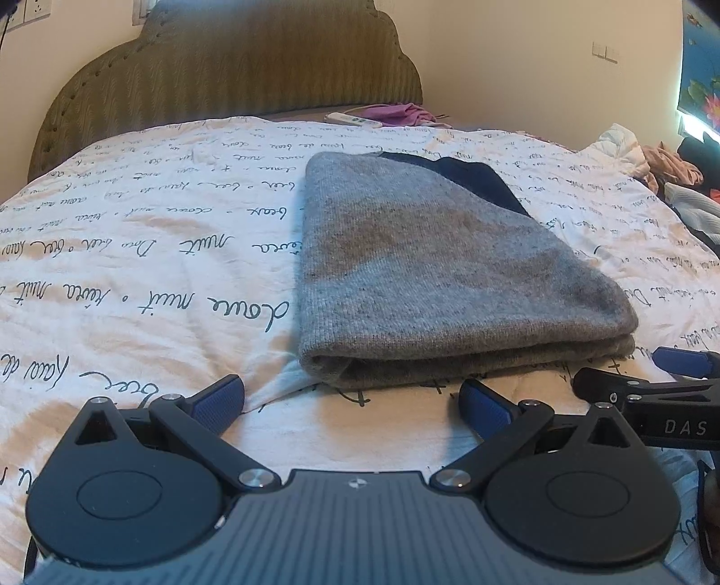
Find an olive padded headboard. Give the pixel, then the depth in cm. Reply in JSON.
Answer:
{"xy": [233, 67], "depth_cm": 84.7}

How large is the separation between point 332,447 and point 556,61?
220.8cm

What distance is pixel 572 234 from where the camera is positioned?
0.972 feet

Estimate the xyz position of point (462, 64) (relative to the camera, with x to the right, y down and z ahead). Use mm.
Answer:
(682, -1500, 1640)

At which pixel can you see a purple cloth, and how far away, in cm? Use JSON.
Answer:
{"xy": [405, 112], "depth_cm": 89.5}

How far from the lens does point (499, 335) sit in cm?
13.5

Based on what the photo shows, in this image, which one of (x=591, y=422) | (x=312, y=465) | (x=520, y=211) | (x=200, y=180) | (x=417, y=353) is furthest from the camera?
(x=200, y=180)

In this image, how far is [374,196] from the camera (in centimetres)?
20.9

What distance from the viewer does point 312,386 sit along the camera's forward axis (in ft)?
0.448

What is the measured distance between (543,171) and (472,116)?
163.1 centimetres

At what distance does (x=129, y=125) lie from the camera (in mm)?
678

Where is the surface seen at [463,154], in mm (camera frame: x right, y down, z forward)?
(189, -258, 521)

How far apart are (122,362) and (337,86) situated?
59.52 inches

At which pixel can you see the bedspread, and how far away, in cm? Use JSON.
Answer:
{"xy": [135, 269], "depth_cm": 19.1}

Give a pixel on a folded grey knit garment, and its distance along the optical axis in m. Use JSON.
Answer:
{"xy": [431, 269], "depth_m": 0.179}

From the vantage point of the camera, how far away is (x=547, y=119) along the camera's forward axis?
4.946ft

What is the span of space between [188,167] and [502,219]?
14.70 inches

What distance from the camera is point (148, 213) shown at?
254mm

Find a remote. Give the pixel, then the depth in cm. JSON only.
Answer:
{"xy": [354, 118], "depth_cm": 88.0}

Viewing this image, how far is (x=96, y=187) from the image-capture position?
326mm

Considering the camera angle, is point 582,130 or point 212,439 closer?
point 212,439

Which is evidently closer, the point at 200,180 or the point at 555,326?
the point at 555,326
